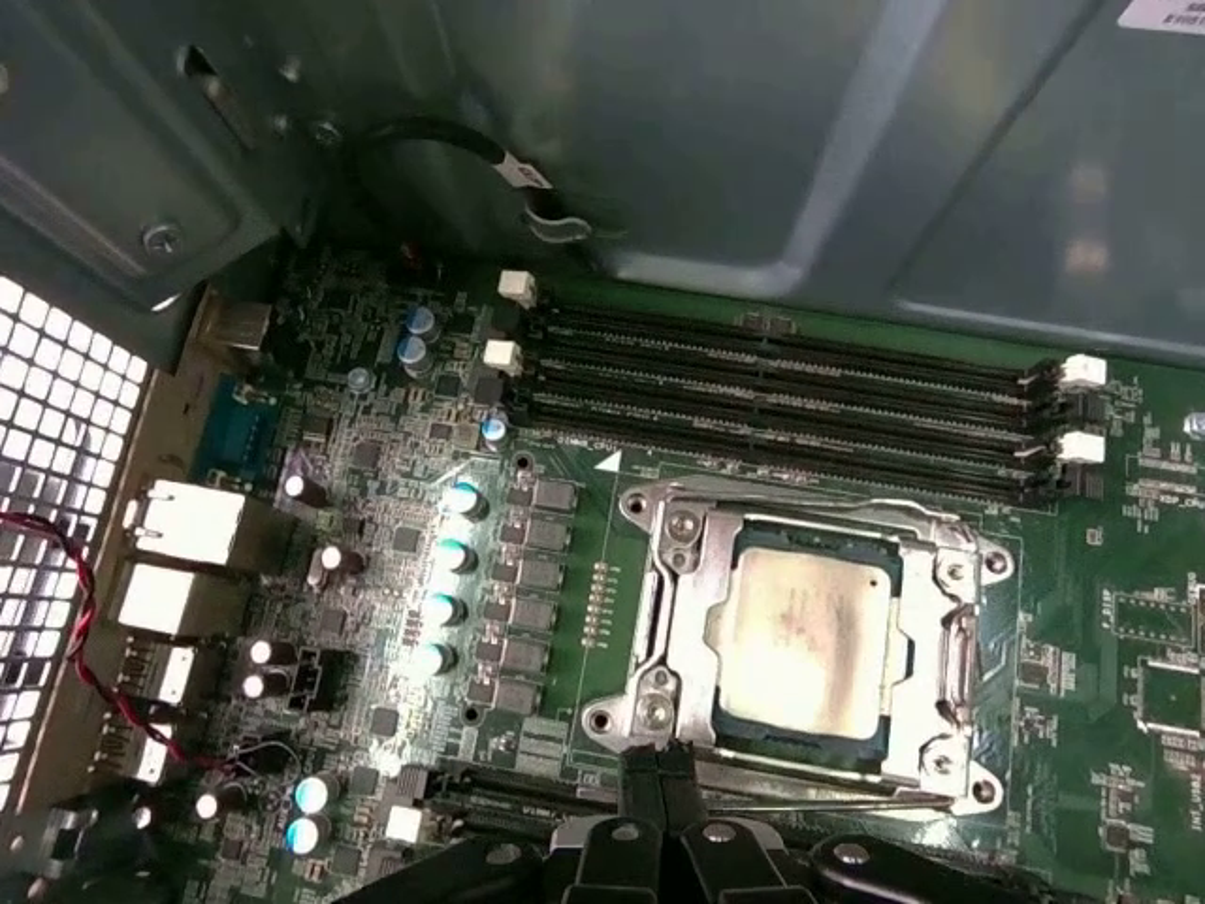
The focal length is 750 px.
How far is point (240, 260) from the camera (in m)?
0.196
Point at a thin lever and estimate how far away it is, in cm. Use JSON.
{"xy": [829, 810], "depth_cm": 17.8}
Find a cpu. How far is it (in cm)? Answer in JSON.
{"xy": [810, 631], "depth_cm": 18.2}
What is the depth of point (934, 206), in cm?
16.0
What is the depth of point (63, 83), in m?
0.112
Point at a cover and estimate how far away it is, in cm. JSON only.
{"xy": [951, 650], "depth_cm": 18.2}
